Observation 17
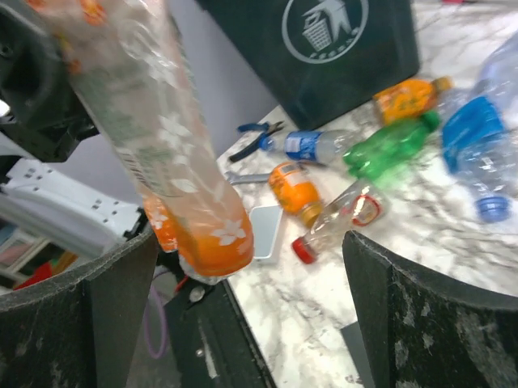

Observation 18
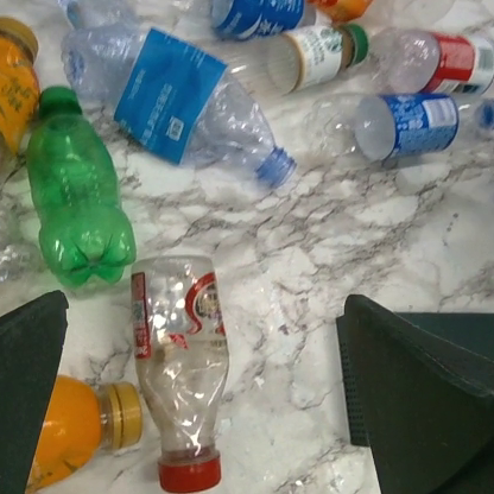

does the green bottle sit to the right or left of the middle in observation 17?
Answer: right
